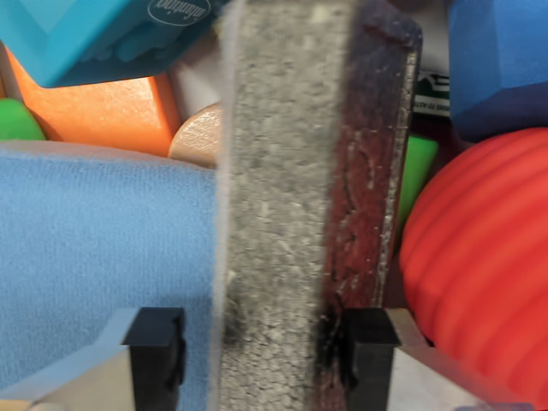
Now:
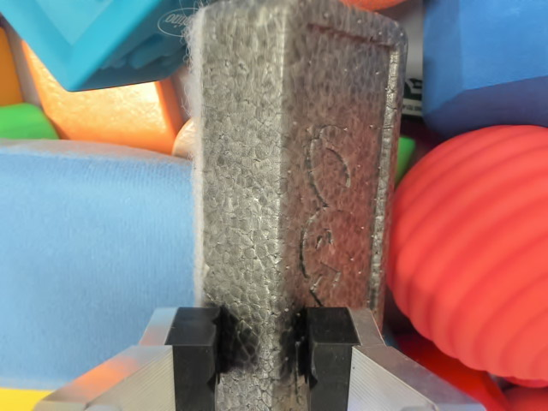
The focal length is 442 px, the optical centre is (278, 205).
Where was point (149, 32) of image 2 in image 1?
[138, 19]
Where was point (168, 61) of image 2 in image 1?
[162, 53]
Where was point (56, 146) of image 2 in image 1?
[37, 148]
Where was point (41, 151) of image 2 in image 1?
[17, 154]
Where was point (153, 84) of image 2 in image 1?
[147, 80]
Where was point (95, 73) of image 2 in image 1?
[74, 66]
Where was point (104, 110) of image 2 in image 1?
[93, 109]
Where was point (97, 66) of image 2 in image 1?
[79, 56]
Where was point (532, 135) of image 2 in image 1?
out of view
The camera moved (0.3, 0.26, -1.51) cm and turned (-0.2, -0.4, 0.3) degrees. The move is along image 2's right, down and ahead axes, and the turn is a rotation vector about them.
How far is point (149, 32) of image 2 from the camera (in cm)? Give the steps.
In image 1: (138, 19)
Lens distortion: small
Without the rotation = (138, 19) rotated by (0.2, 0.4, -0.3) degrees = (140, 18)
Disparity in y = 18 - 32 = -14 px
Pixels from centre = 18 - 205 = -187 px
Depth = (focal length * move down - pixels from centre * move ahead) / disparity = (442 * 0.26 - (-187) * (-1.51)) / (-14) = (114.92 - 282.37) / (-14) = -167.45 / (-14) = 12.0 cm
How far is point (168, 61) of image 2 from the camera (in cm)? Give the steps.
In image 1: (162, 53)
Lens distortion: small
Without the rotation = (162, 53) rotated by (0.2, 0.4, -0.3) degrees = (164, 52)
Disparity in y = 52 - 61 = -9 px, too small to triangulate
Depth by eye ~ 14.0 cm
